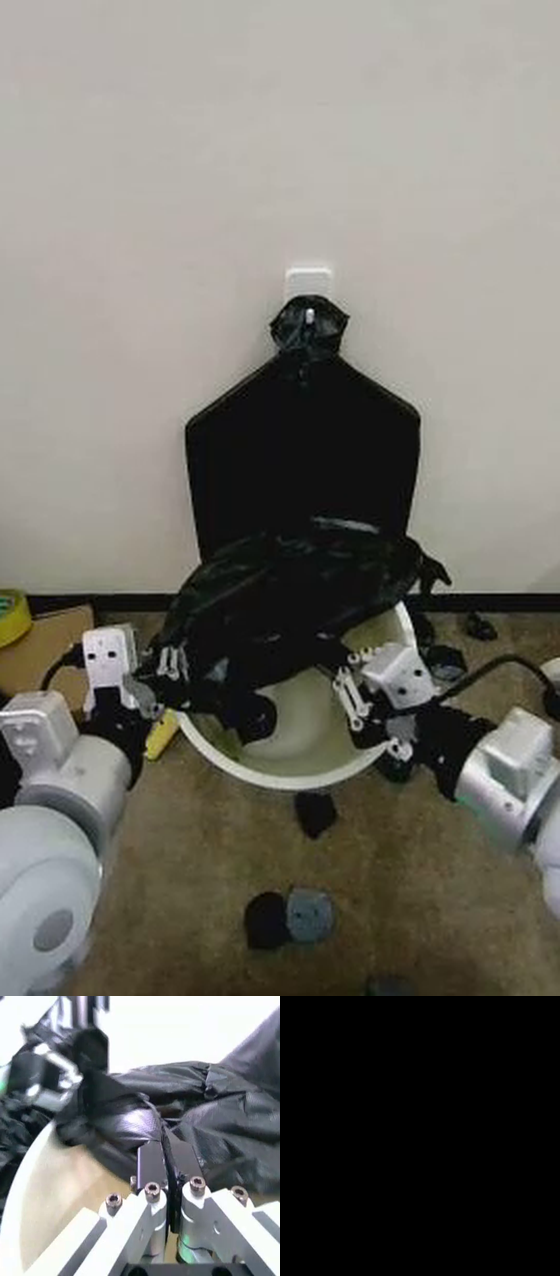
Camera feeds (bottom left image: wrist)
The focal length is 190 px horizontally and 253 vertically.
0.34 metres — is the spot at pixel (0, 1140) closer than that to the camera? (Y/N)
N.

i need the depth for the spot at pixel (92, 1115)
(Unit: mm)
194 millimetres.

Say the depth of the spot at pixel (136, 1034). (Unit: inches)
23.2 inches.

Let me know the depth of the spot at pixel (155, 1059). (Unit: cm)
54.5 centimetres.

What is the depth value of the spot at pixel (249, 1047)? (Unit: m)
0.340 metres.

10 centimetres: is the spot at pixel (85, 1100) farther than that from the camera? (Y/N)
Y.

